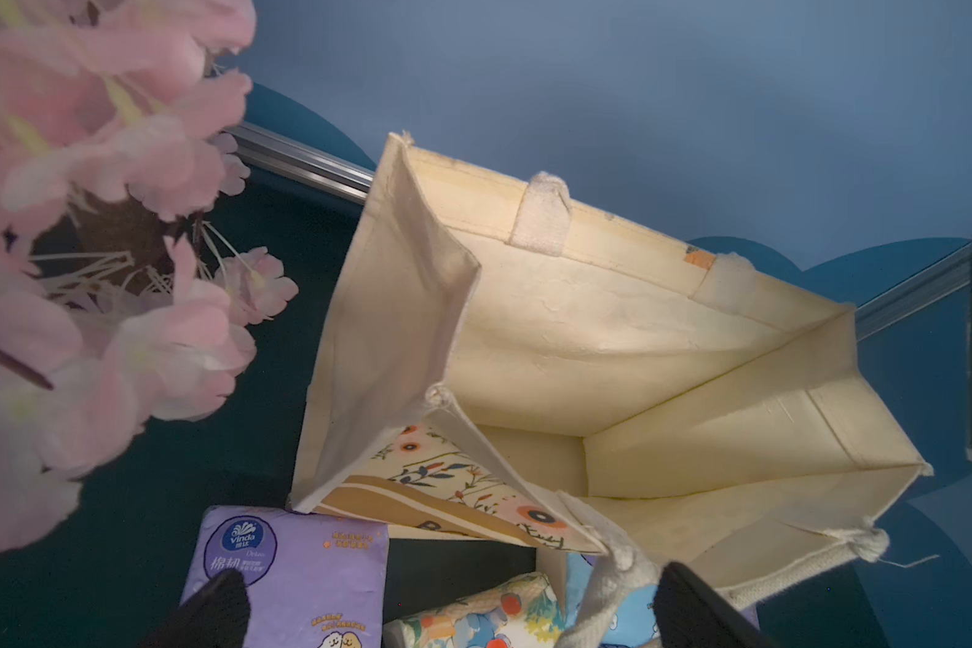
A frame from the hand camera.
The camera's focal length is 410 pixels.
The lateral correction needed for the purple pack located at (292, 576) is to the left.
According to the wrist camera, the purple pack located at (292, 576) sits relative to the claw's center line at 7 inches down.
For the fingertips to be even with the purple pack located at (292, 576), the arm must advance 4 inches.
